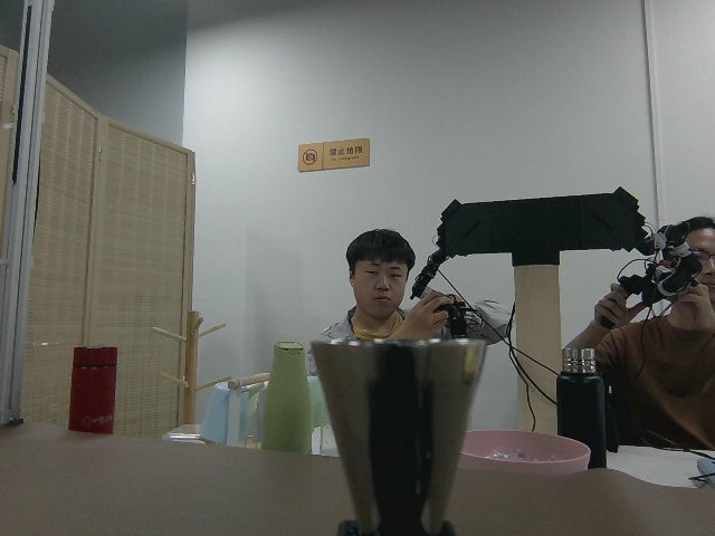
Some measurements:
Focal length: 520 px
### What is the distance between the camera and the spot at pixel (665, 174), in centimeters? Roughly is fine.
Estimated at 228 centimeters.

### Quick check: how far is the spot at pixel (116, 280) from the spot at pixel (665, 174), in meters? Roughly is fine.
Best guess: 2.27 meters.

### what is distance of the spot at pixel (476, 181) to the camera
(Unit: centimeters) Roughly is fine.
Approximately 252 centimeters.

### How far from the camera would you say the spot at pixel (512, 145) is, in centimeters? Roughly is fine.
Roughly 249 centimeters from the viewpoint.

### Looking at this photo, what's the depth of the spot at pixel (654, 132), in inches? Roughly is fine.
Somewhere near 91 inches.

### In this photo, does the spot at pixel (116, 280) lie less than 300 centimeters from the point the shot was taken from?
Yep

